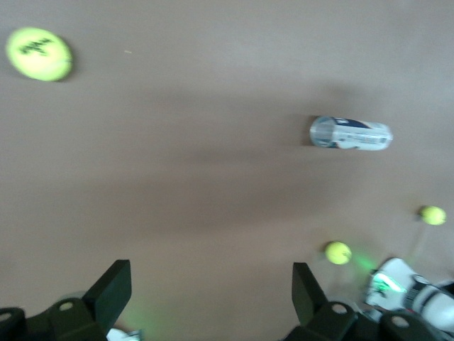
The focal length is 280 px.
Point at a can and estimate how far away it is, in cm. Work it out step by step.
Location: (330, 131)
Edges: (350, 149), (352, 120)
Apparent size = √((352 − 350)² + (149 − 120)²) = 29 px
Actual size ≈ 6.8 cm
Depth = focal length × actual size / apparent size = 280 × 6.8 / 29 = 65.7 cm
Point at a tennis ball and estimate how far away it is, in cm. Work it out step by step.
Location: (37, 52)
Edges: (33, 78), (45, 30)
Apparent size = √((45 − 33)² + (78 − 30)²) = 49 px
Actual size ≈ 6.6 cm
Depth = focal length × actual size / apparent size = 280 × 6.6 / 49 = 37.7 cm
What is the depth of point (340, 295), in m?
1.01
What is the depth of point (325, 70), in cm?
63.5
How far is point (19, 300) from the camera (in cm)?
52.9
